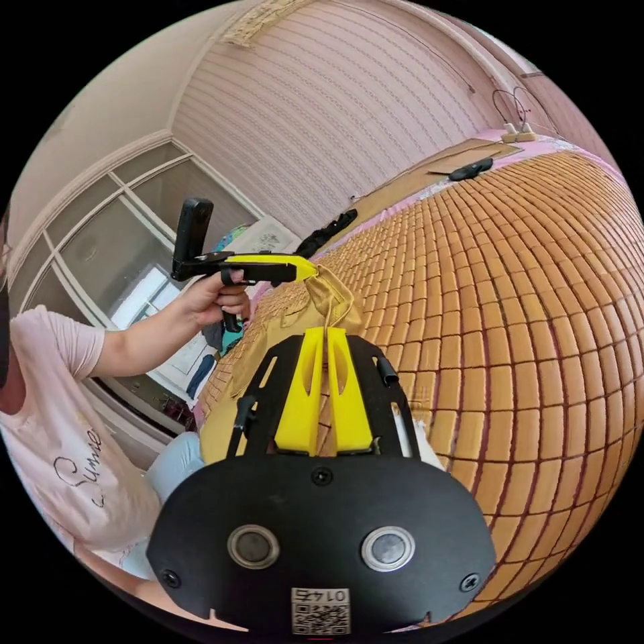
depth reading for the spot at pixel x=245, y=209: 172.8 cm.
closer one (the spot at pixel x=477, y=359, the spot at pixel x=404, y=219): The spot at pixel x=477, y=359.
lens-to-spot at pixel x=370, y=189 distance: 127.9 cm.
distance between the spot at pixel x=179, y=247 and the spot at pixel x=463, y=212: 50.4 cm.
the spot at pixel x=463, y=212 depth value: 27.5 cm.
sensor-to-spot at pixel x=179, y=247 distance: 19.9 cm.
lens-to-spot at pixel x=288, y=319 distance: 58.5 cm.
